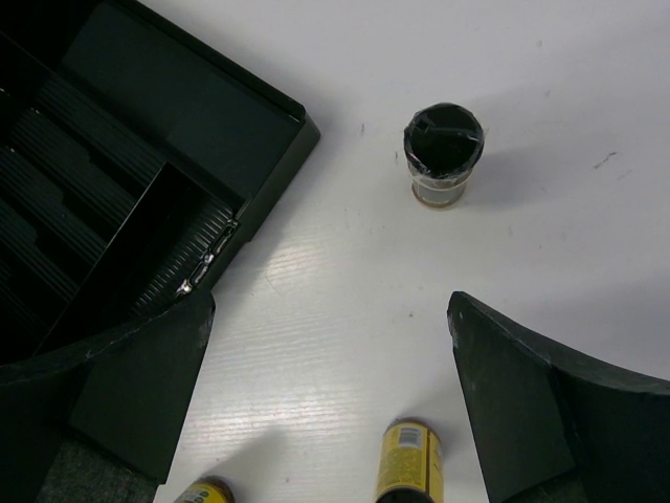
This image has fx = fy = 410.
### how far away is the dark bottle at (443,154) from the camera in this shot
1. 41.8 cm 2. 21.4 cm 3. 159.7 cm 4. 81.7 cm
2

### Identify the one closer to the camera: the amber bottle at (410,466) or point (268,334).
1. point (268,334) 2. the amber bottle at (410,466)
2

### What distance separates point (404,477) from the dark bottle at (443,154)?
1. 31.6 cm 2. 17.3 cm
2

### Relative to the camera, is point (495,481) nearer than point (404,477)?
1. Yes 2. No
1

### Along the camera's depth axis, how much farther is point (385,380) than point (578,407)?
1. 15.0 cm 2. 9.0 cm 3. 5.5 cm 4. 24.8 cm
4

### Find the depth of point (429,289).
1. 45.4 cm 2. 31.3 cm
2

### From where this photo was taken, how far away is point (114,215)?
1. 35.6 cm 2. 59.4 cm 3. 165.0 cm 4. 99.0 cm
1

